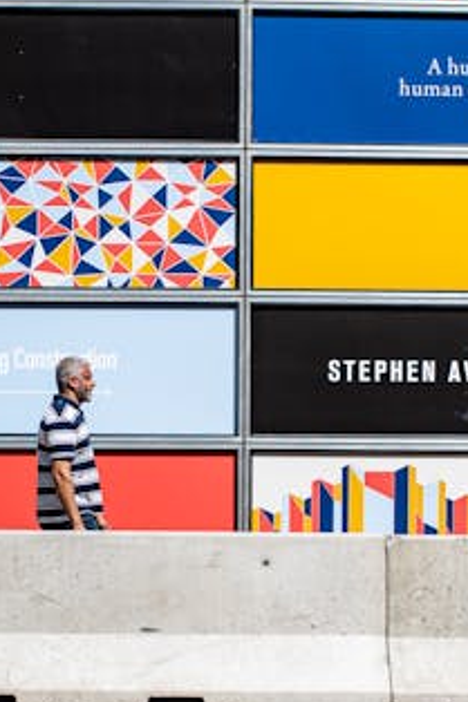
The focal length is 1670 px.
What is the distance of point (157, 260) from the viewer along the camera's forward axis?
1311 cm

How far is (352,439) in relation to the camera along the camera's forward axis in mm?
13050

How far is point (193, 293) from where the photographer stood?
13.1 m

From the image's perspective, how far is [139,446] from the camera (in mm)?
13001

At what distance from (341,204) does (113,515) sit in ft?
9.94

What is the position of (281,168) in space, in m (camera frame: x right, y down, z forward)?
(0.37, -1.42, 13.25)

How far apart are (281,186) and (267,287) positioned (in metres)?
0.80

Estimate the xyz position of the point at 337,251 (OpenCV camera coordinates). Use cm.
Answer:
(80, -77, 1318)

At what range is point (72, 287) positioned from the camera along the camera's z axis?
13.0 meters

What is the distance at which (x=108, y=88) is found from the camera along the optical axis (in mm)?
13305

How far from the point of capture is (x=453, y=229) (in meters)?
13.3

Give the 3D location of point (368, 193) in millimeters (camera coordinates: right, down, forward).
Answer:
(1054, -1232, 13286)

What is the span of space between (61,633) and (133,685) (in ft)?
1.77

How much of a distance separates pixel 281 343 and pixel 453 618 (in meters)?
3.65

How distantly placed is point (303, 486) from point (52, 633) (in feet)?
11.8

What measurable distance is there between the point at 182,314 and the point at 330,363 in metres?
1.22

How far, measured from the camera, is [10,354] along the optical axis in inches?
513

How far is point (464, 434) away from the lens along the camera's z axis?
1312cm
